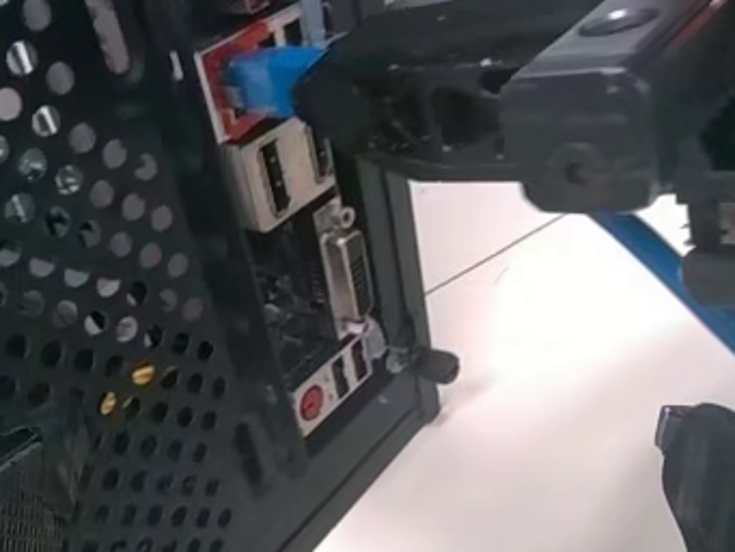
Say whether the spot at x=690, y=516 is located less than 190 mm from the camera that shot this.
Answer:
yes
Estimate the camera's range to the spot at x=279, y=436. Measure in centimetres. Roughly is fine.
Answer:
It's about 21 cm away.
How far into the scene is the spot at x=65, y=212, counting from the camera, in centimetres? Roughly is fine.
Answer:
About 15 cm from the camera.
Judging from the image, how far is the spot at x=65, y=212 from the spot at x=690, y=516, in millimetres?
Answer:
About 111 mm.
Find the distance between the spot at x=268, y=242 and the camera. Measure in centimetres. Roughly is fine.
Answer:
19 cm or so.
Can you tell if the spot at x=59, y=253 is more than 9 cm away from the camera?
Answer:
yes
